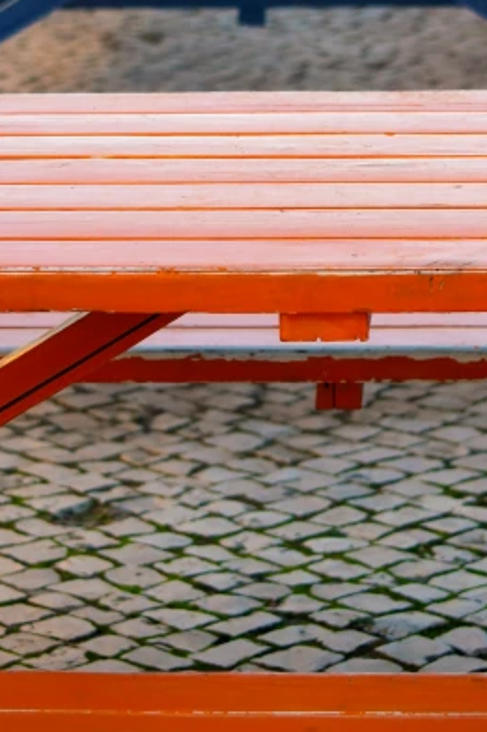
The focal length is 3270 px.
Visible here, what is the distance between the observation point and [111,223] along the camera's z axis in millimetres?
3674

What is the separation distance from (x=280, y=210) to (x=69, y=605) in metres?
1.80

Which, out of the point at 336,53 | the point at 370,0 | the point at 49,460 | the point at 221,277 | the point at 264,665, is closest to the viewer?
the point at 221,277

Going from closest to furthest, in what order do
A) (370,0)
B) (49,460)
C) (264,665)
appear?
(264,665) → (49,460) → (370,0)

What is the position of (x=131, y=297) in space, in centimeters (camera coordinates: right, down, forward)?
(-12, -7, 344)

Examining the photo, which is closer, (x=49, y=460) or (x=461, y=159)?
(x=461, y=159)

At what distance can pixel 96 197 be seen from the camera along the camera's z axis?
12.5ft

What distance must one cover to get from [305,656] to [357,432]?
4.64 ft

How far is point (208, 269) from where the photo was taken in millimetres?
3421

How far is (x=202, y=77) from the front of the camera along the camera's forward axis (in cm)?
972

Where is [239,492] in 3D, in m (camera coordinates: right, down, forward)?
(-0.01, 0.23, 6.02)

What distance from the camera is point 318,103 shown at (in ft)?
14.5

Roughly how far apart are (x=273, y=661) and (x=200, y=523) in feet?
2.68

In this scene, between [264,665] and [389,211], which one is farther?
[264,665]

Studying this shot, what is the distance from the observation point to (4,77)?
976 centimetres

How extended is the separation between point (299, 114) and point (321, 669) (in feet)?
3.36

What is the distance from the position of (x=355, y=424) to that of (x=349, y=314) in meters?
3.06

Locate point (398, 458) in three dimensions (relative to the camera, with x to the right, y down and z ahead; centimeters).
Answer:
(29, 18, 622)

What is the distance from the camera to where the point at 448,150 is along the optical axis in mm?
4049

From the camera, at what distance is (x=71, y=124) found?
4307 mm

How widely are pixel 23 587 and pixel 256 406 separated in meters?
1.28

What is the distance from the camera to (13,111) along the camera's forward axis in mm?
4441

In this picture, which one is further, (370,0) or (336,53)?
(336,53)
